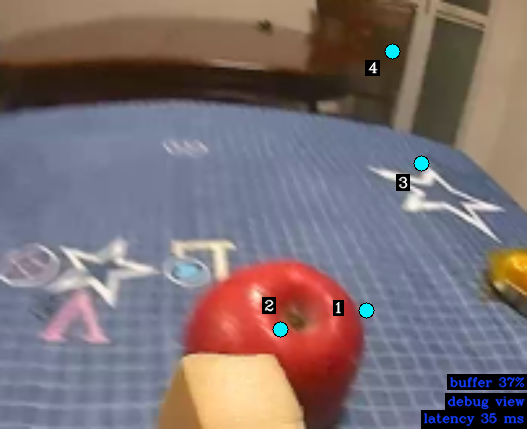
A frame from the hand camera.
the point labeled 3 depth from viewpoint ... 22.1 in
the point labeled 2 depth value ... 7.0 in
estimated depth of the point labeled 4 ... 76.7 in
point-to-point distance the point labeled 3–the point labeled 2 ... 17.3 in
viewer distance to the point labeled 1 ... 11.5 in
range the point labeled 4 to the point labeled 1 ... 74.8 in
